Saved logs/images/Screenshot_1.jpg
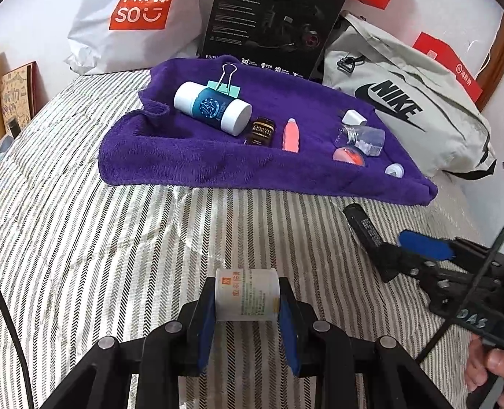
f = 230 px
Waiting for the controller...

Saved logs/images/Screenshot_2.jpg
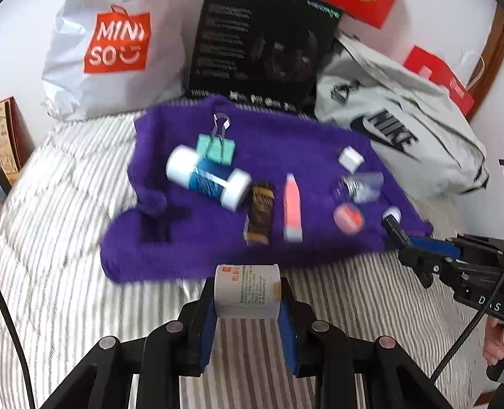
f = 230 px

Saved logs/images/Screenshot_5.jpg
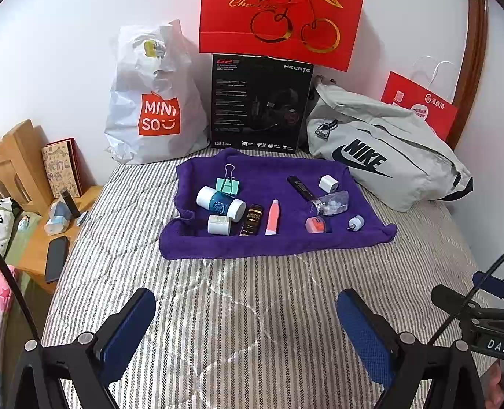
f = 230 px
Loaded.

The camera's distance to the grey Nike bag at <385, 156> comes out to 406 mm.
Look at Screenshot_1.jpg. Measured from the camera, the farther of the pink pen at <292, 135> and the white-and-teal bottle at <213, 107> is the pink pen.
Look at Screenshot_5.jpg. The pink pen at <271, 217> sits 363 mm from the camera.
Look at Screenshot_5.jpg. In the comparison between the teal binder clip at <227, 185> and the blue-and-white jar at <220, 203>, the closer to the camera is the blue-and-white jar.
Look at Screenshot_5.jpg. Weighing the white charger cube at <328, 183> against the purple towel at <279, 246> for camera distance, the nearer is the purple towel.
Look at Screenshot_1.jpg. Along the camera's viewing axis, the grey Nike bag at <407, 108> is 297 mm out.
